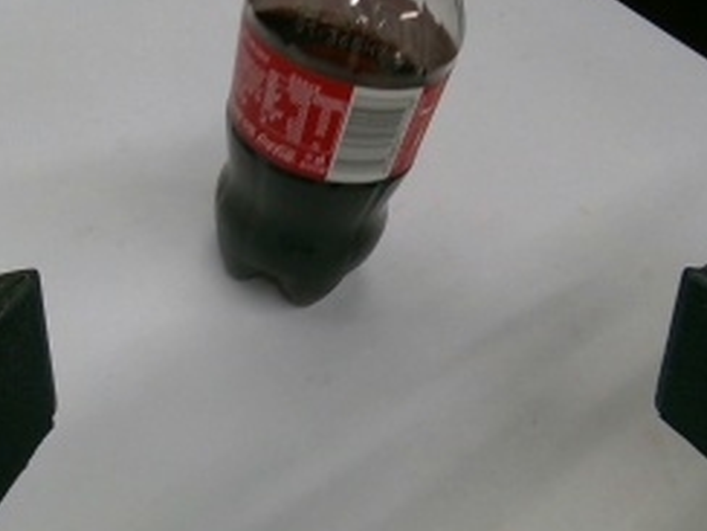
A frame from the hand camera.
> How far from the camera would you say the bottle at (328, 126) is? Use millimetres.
around 170 mm
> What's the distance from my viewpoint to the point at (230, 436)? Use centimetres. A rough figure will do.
around 19 cm
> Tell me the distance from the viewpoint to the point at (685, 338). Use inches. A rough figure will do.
around 4 in
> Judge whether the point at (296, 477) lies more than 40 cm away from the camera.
no
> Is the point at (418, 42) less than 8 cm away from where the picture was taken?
no
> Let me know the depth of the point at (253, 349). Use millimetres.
around 216 mm
